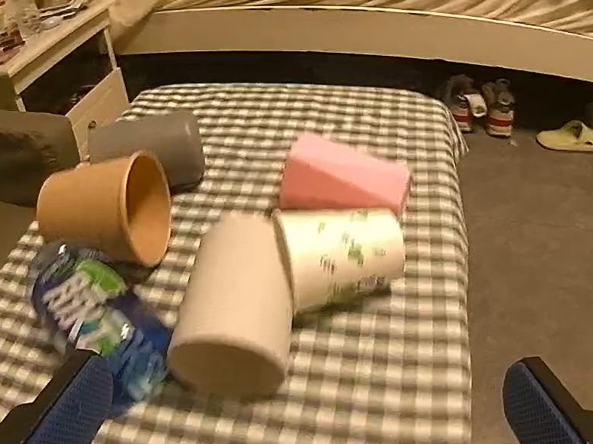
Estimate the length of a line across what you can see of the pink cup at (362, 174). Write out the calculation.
Real size ~ 9.9 cm
Edges: (283, 171), (408, 177)
Size in pixels = sqrt((408 - 283)**2 + (177 - 171)**2) = 125 px
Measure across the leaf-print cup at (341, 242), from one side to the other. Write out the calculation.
Real size ~ 6.1 cm
Edges: (335, 210), (353, 300)
Size in pixels = sqrt((353 - 335)**2 + (300 - 210)**2) = 92 px
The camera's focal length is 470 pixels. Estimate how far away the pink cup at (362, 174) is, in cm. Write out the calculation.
Depth = focal length * real size / size in pixels = 470 * 9.9 / 125 = 37.2 cm
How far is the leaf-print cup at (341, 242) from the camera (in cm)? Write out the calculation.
Depth = focal length * real size / size in pixels = 470 * 6.1 / 92 = 31.2 cm
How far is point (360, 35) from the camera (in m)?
1.234
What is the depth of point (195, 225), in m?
0.403
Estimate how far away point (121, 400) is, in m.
0.280
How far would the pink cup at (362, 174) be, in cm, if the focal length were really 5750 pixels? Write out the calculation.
Depth = focal length * real size / size in pixels = 5750 * 9.9 / 125 = 455.4 cm
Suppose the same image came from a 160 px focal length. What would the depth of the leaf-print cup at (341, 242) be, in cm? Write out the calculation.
Depth = focal length * real size / size in pixels = 160 * 6.1 / 92 = 10.6 cm
